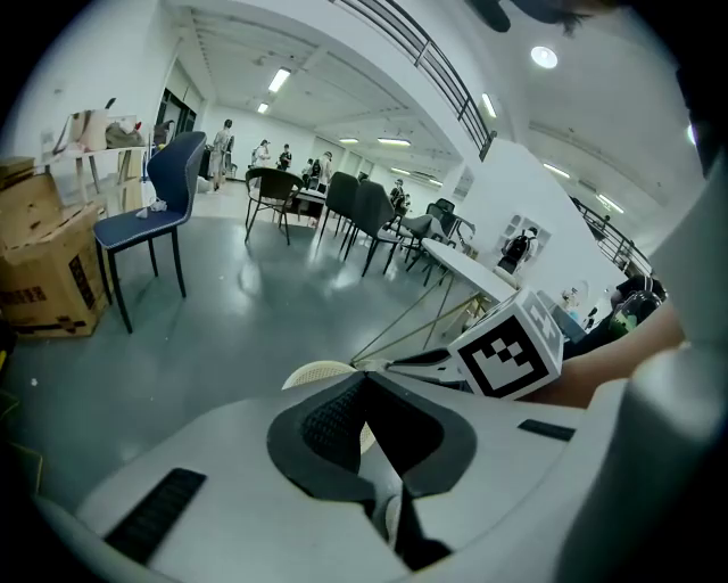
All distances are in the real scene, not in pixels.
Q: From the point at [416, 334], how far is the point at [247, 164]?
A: About 7.24 m, straight-line.
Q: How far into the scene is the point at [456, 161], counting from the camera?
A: Estimated at 3.27 m.
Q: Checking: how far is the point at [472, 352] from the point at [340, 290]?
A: Best guess: 1.28 m.
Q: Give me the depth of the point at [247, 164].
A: Around 4.61 m.
